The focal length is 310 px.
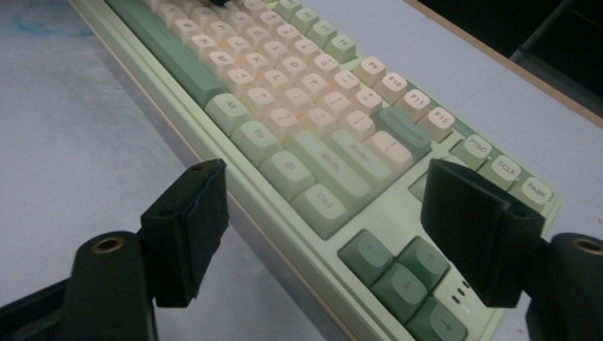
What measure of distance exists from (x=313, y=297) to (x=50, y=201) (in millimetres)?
124

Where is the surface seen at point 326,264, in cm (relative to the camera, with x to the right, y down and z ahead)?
(1.1, 3.9, 12.9)

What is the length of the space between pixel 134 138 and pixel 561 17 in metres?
1.67

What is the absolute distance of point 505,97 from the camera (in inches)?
12.66

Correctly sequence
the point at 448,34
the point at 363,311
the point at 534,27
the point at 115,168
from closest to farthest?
the point at 363,311, the point at 115,168, the point at 448,34, the point at 534,27

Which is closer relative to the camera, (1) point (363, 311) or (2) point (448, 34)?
(1) point (363, 311)

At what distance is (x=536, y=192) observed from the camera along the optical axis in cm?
16.8

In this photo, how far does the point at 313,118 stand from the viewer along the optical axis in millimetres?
169

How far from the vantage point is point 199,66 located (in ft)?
0.58

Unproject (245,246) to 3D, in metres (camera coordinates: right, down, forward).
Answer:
(-0.026, 0.036, 0.146)

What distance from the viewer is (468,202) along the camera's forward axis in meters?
0.08

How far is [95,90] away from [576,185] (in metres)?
0.36

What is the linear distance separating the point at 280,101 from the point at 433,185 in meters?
0.11

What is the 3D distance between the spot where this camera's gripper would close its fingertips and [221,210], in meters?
0.04

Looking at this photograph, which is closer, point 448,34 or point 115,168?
point 115,168

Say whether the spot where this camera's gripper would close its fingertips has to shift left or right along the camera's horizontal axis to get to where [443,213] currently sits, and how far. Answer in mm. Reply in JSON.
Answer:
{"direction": "right", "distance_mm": 33}

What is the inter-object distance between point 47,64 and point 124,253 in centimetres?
18.5

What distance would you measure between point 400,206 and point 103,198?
0.467 feet

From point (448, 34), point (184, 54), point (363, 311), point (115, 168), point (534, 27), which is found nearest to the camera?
point (363, 311)

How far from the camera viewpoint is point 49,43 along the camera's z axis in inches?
7.66

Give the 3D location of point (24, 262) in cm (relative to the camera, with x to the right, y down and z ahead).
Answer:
(-10.7, 3.6, 11.9)

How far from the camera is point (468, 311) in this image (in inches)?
5.10

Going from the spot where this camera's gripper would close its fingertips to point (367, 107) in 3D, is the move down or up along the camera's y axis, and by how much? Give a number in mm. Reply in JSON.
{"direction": "up", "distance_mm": 44}

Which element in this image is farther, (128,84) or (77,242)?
(128,84)

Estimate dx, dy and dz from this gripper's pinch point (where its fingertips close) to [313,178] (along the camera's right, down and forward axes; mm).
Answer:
(-3, -3, 36)

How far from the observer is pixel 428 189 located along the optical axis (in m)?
0.10

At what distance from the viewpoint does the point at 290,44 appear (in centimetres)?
21.0
